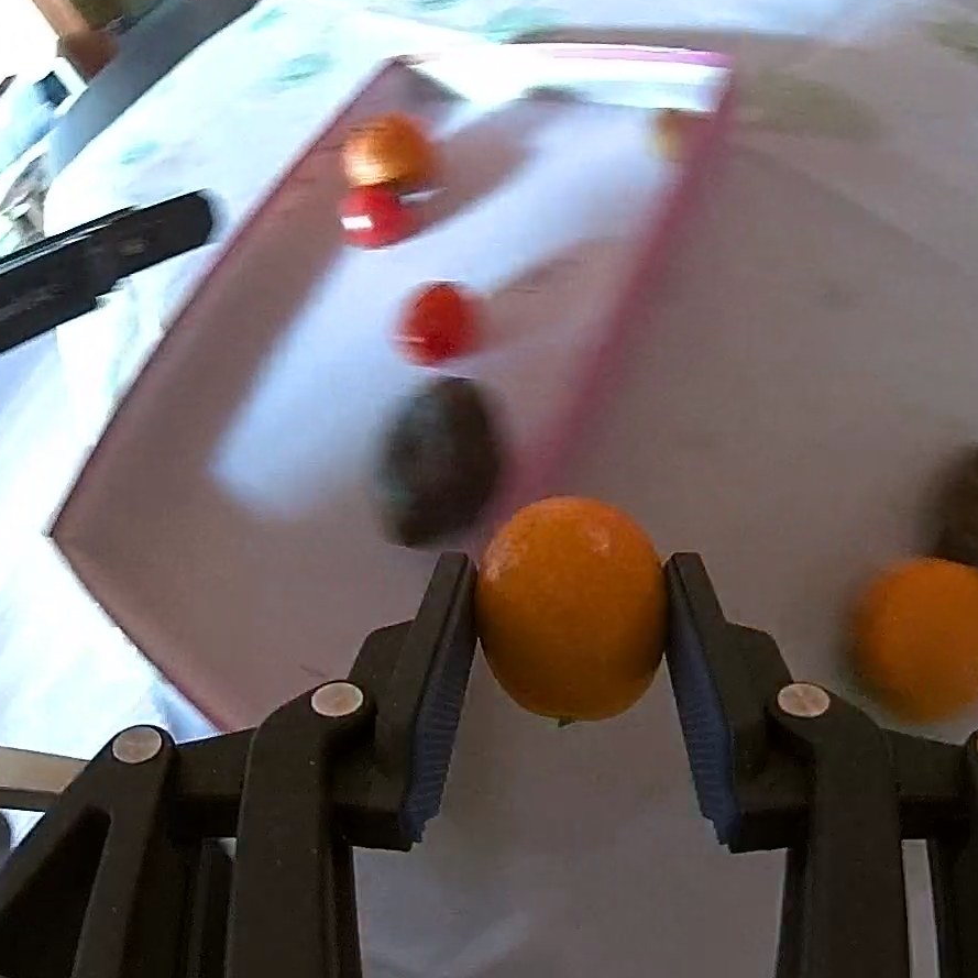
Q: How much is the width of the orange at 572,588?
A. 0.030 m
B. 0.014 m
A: A. 0.030 m
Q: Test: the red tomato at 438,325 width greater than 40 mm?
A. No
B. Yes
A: A. No
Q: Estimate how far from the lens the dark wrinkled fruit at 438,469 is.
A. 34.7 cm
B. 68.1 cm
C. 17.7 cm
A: C. 17.7 cm
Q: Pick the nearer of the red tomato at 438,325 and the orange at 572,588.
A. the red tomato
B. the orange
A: B. the orange
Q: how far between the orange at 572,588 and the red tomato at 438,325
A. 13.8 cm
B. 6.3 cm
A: A. 13.8 cm
